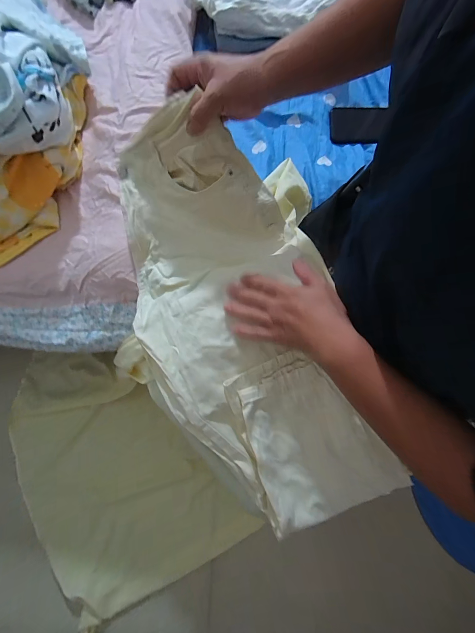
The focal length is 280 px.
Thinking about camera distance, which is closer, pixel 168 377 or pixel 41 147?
pixel 168 377

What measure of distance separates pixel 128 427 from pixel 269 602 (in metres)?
0.803

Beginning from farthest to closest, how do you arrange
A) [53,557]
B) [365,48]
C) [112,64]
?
[53,557] → [112,64] → [365,48]

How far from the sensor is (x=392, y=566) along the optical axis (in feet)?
3.261

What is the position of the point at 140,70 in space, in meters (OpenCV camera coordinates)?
(-0.196, -0.500, 0.560)

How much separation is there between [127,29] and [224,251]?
0.633 metres

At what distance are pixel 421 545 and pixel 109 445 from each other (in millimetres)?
1229

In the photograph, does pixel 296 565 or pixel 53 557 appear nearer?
pixel 53 557

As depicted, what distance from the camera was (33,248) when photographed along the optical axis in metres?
0.529

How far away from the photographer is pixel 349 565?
3.362ft

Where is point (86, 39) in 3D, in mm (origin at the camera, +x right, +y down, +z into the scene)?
(-347, -636, 633)

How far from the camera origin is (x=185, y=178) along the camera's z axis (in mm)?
405

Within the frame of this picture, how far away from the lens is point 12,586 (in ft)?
2.518

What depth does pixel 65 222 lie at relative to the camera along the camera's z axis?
0.542 m

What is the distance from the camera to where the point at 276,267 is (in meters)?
0.393

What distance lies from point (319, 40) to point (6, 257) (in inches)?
23.88

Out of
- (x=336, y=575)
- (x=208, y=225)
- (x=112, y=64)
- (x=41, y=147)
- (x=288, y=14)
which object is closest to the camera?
(x=208, y=225)

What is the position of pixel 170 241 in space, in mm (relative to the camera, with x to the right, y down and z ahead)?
(-107, -119, 440)

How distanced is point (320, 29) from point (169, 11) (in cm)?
49.9

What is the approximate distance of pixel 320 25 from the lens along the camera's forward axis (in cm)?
28.7

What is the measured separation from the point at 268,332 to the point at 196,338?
0.106 metres

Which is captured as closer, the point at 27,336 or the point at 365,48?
the point at 365,48

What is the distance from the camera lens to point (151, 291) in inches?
17.45
